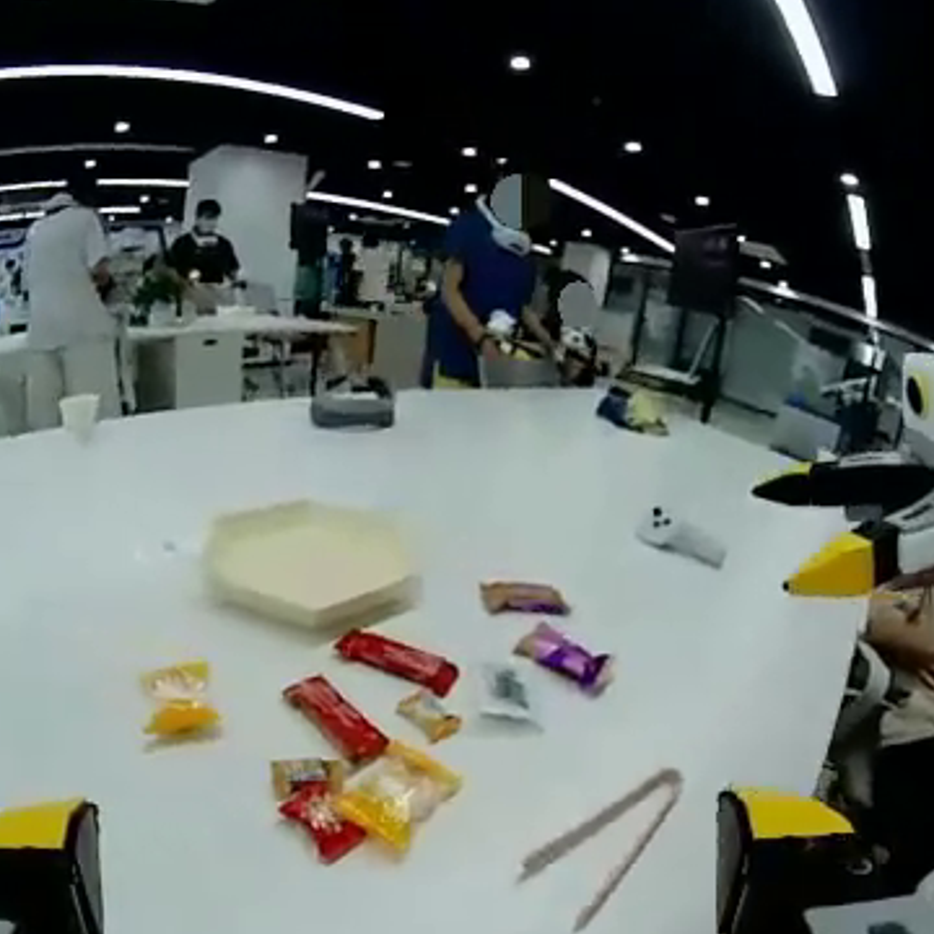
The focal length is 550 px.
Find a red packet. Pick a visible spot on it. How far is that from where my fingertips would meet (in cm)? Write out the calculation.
Where the fingertips would meet: at (387, 759), depth ≈ 12.4 cm
Red packet: at (374, 649), depth ≈ 42.3 cm
Ahead = object depth - fingertip depth = 42.3 - 12.4 = 29.9 cm
Right of the fingertips ≈ -1.6 cm
Down from the fingertips ≈ 2.9 cm
Total distance = √(ahead² + right² + down²) = √(29.9² + (-1.6)² + 2.9²) = 30.1 cm
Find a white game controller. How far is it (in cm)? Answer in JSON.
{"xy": [662, 530], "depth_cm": 68.6}
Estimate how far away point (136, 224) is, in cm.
511.6
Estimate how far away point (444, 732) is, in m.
0.362
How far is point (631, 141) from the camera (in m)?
3.360
